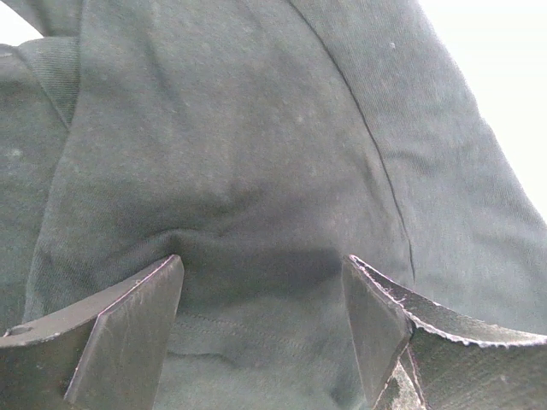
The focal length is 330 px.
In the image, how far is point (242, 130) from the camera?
0.468ft

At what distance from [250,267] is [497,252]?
16.1cm

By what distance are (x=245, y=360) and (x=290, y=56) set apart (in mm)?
141

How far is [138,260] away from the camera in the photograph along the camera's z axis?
0.453 feet

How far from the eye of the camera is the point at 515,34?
0.607ft

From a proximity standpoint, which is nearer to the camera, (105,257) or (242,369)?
(105,257)

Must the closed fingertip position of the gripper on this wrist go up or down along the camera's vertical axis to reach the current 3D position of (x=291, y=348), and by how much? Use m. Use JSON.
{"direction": "down", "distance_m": 0.045}

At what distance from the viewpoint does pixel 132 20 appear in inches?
4.94

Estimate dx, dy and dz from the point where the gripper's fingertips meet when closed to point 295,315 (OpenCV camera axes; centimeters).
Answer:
(1.6, 2.9, 1.6)

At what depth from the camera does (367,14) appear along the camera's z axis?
0.500ft

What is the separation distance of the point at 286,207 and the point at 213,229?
0.112ft

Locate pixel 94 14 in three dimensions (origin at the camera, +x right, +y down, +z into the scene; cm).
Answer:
(-6.8, -7.1, 12.1)

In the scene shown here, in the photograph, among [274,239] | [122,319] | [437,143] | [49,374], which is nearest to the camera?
[49,374]

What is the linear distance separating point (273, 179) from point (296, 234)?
1.09 inches

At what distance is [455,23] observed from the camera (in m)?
0.171

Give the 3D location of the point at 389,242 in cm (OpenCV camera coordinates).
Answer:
(5.9, 1.8, 17.7)

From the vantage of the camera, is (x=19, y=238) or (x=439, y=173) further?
(x=439, y=173)

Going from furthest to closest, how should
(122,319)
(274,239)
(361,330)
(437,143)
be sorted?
(437,143) → (274,239) → (361,330) → (122,319)

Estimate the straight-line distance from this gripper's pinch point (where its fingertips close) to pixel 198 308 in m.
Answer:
0.036

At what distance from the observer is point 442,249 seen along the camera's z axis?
192mm

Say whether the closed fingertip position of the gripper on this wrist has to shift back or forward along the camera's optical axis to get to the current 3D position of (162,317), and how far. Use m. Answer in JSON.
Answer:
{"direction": "back", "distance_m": 0.025}

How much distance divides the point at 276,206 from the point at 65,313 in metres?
0.089

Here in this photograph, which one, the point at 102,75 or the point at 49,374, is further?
the point at 102,75

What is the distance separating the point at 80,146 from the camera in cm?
12.6

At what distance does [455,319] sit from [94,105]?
13.9cm

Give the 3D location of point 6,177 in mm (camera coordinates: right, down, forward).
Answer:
(-101, -11, 122)

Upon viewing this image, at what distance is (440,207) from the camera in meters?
0.190
